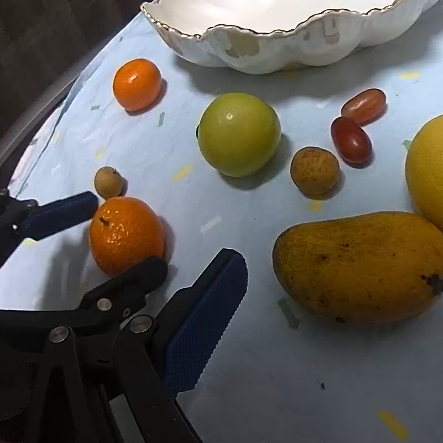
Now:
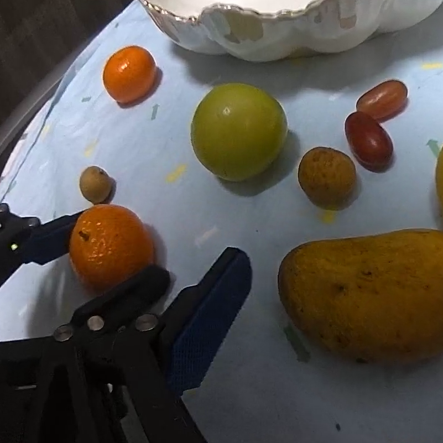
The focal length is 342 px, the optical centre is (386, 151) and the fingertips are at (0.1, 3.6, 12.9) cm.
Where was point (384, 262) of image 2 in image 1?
[359, 236]
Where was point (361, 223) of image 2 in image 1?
[344, 210]
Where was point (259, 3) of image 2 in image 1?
[255, 22]
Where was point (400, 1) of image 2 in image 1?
[378, 20]
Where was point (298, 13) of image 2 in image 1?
[290, 32]
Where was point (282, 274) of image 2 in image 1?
[276, 250]
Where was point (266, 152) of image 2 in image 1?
[263, 152]
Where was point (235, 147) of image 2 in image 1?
[237, 147]
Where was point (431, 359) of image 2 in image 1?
[402, 322]
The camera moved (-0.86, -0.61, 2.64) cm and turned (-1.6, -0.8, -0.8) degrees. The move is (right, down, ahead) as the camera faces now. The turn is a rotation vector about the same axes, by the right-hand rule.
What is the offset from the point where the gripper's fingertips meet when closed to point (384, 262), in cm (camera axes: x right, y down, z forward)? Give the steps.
In image 1: (359, 236)
Lens distortion: small
With the camera's turn undone = (359, 236) rotated by (1.6, 0.8, 0.8) degrees = (363, 225)
Shift in y = 225 − 262 = -37 px
Pixels from centre = 225 − 151 = 74 px
Depth = (focal length × move down − pixels from centre × move ahead) / shift = (342 × (-0.61) − 74 × 2.64) / (-37) = (-208.62 − 195.36) / (-37) = -403.98 / (-37) = 10.9 cm
Right of the camera ≈ -0.1 cm
Down from the camera ≈ 3.7 cm
Offset = (right, down, depth) − fingertips = (-0.1, 3.7, 10.9) − (0.1, 3.6, 12.9) = (-0.2, 0.1, -2.0) cm
Would closing now pinch that exact spot? yes
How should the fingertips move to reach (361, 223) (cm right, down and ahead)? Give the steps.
In image 1: (344, 210)
Lens distortion: small
With the camera's turn undone = (344, 210) rotated by (1.6, 0.8, 0.8) degrees = (348, 200)
Shift in y = 200 − 223 = -23 px
Pixels from centre = 200 − 151 = 49 px
Depth = (focal length × move down − pixels from centre × move ahead) / shift = (342 × (-0.61) − 49 × 2.64) / (-23) = (-208.62 − 129.36) / (-23) = -337.98 / (-23) = 14.7 cm
Right of the camera = (x − centre x) × depth / focal length = (361 − 386) × 14.7 / 342 = -1.1 cm
Down from the camera = (y − centre y) × depth / focal length = (223 − 151) × 14.7 / 342 = 3.1 cm
Offset = (right, down, depth) − fingertips = (-1.1, 3.1, 14.7) − (0.1, 3.6, 12.9) = (-1.2, -0.5, 1.8) cm
Would closing now pinch that exact spot? no
